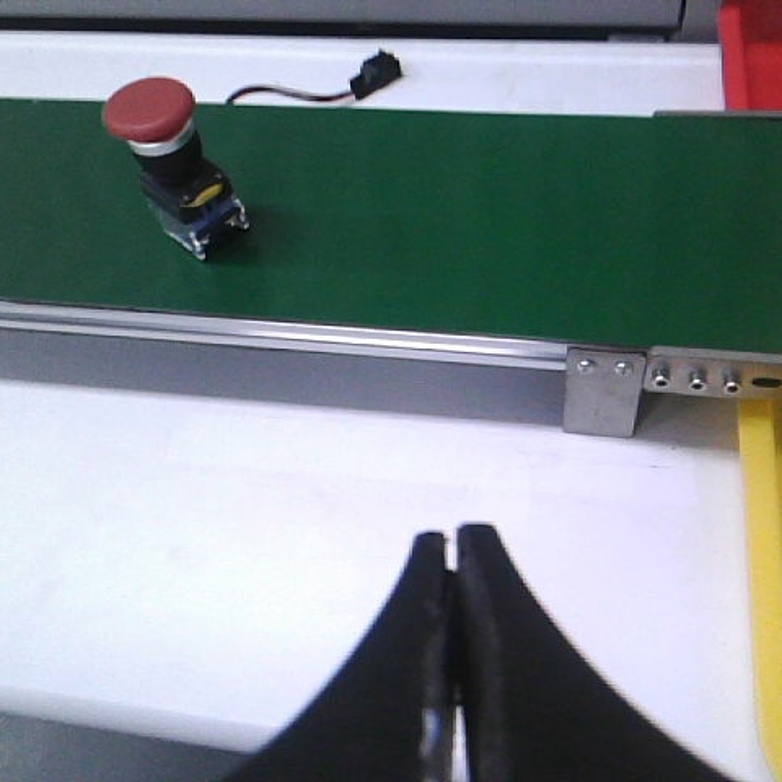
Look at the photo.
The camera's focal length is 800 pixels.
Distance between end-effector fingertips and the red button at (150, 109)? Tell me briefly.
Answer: approx 284 mm
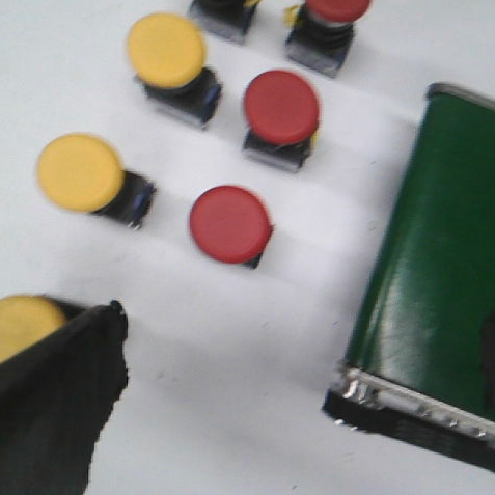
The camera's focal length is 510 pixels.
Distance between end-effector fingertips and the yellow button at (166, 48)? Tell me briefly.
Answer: approx 188 mm
